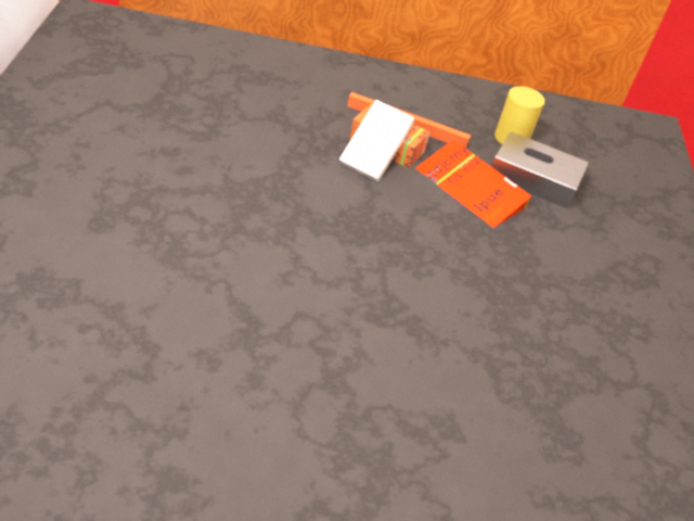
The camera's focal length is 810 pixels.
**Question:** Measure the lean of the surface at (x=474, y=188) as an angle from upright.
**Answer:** 74 degrees

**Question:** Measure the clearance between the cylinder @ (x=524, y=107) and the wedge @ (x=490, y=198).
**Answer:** 8cm

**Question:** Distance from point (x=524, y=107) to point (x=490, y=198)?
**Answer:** 14cm

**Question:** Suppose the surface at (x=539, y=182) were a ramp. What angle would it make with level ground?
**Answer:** 90 degrees

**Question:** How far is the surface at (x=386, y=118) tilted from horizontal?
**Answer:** 33 degrees

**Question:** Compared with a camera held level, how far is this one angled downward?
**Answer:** 45 degrees

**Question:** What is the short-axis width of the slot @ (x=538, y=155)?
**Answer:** 2cm

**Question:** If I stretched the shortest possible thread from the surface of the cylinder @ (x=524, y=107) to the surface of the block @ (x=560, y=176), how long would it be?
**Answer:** 1cm

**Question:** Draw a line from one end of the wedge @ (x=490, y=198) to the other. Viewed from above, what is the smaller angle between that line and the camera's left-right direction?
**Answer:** 47 degrees

